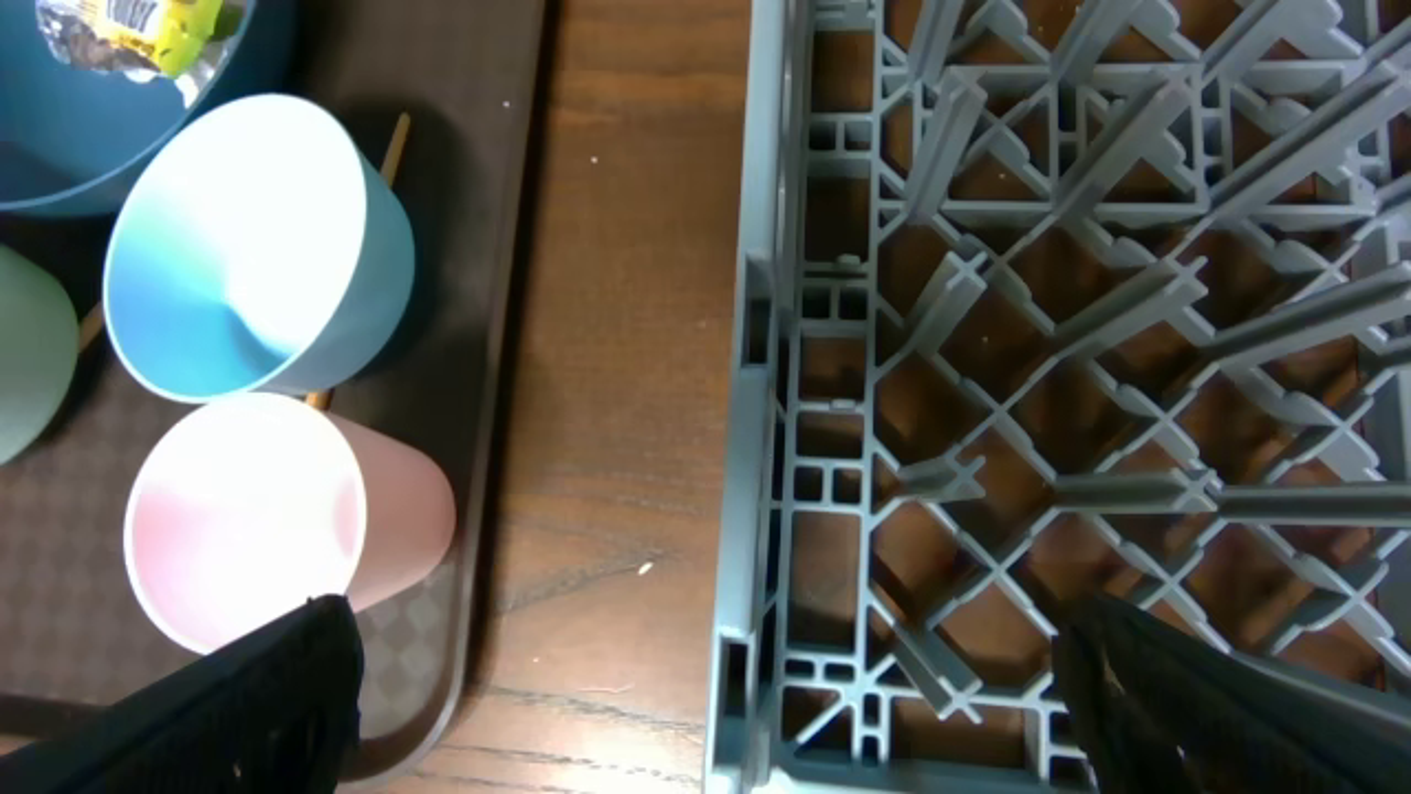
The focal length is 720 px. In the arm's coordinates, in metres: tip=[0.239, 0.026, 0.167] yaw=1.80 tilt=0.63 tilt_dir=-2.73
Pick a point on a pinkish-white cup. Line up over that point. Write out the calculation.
Pinkish-white cup: at (292, 508)
Spot straight below the gripper: (743, 602)
Error right in the image ≈ -0.169 m
Error up in the image ≈ 0.025 m
Image right, in the arm's axes = (cos(yaw), sin(yaw)) = (cos(1.80), sin(1.80)) = (-0.227, 0.974)
Image up, in the arm's axes = (-sin(yaw), cos(yaw)) = (-0.974, -0.227)
Move = error right × image right + error up × image up = -0.169 × (-0.227, 0.974) + 0.025 × (-0.974, -0.227) = (0.014, -0.170) m
Target = tip + move = (0.239, 0.026) + (0.014, -0.170) = (0.253, -0.144) m
Length of the move = √(0.014² + (-0.170)²) = 0.171 m
Lined up already (within 0.02 m)? 0.171 ≥ 0.02, so no
